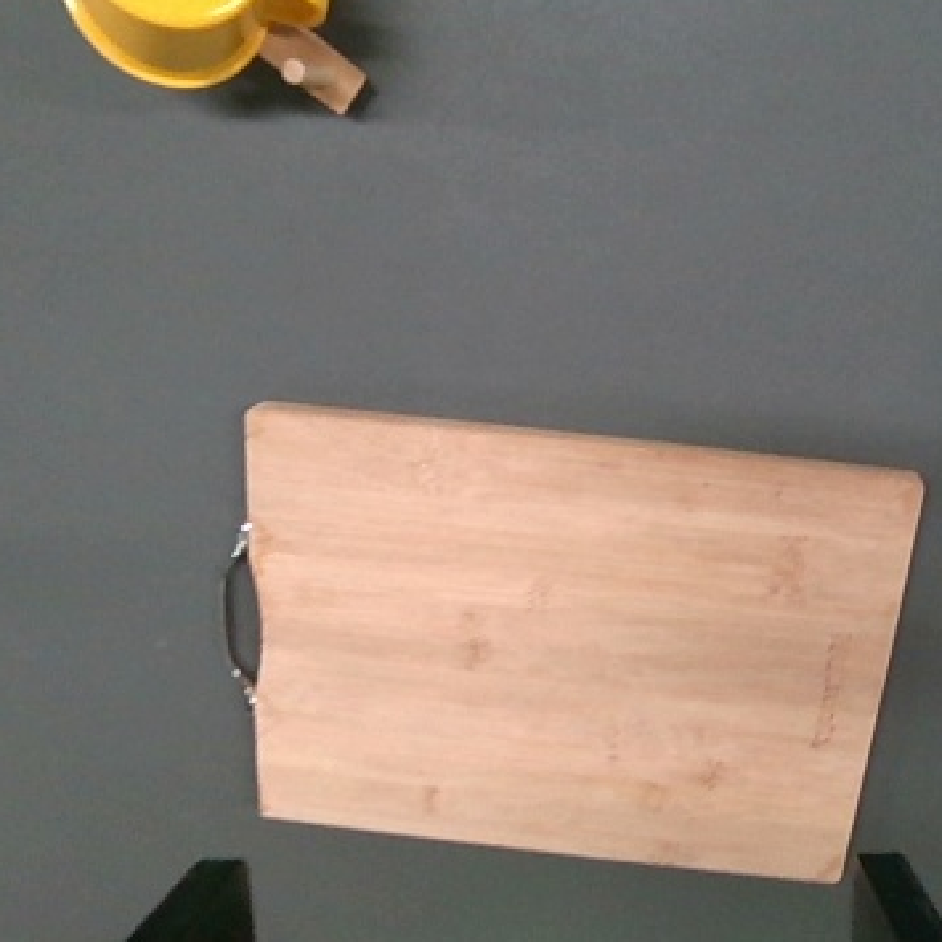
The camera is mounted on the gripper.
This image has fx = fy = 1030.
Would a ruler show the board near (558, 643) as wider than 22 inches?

No.

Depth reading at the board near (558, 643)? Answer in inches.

Around 20.9 inches.

